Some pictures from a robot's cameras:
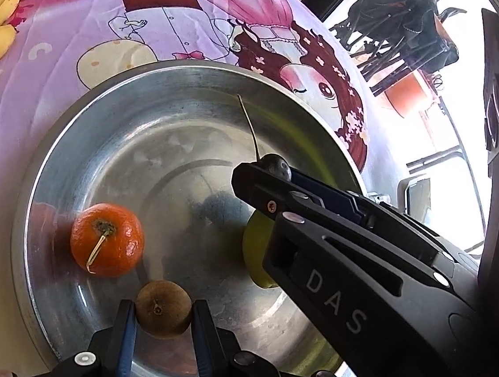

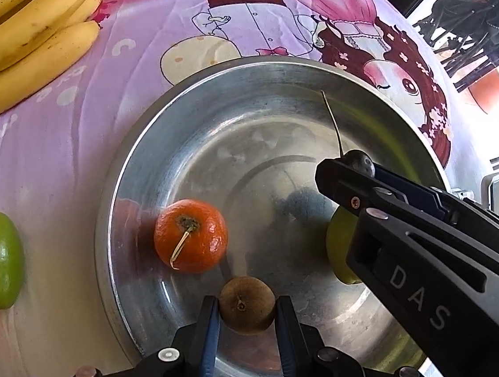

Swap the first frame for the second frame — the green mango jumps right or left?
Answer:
Right.
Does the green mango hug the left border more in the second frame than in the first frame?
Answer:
No.
